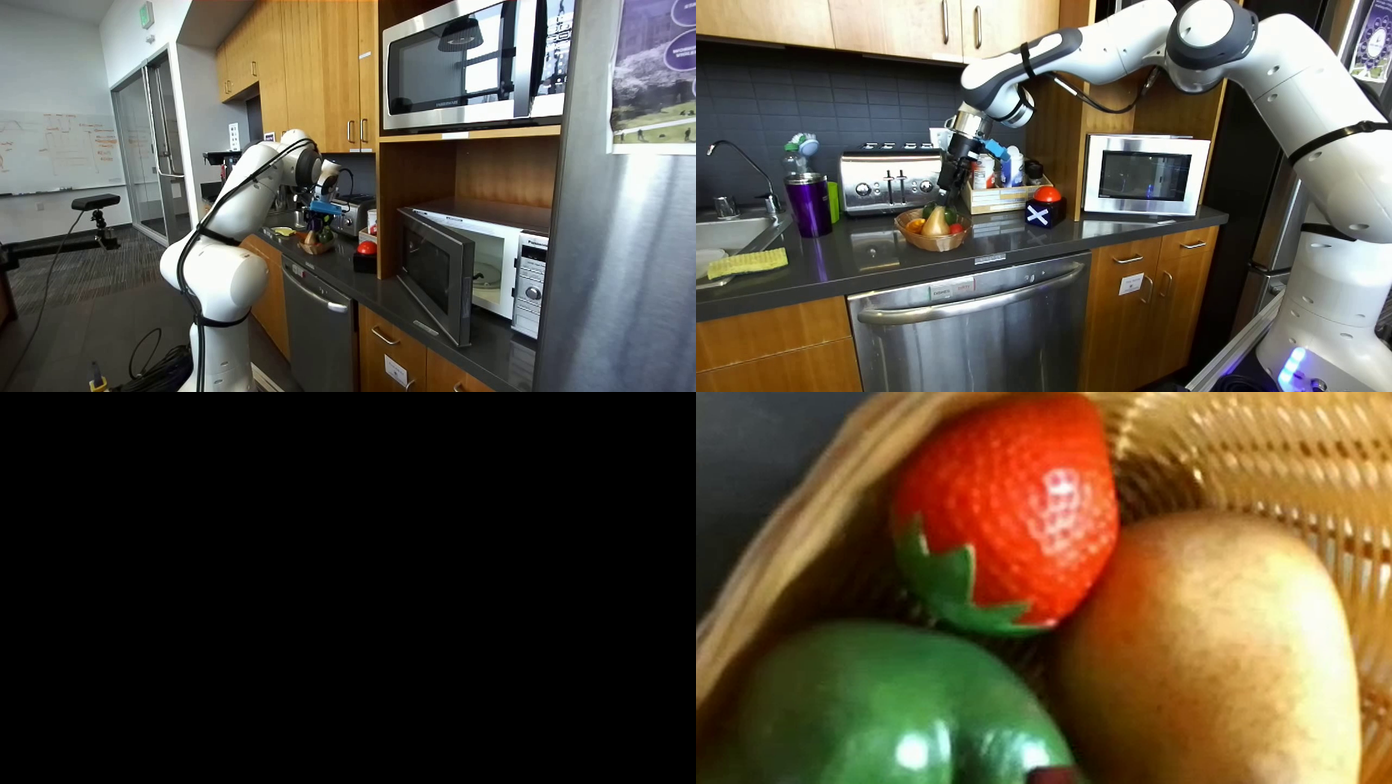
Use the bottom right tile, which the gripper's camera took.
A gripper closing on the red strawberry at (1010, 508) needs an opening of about 4.1 cm.
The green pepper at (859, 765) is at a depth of 17.8 cm.
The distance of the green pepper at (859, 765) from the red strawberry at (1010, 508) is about 5.0 cm.
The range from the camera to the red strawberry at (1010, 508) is 18.8 cm.
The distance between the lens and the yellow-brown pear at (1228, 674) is 19.8 cm.
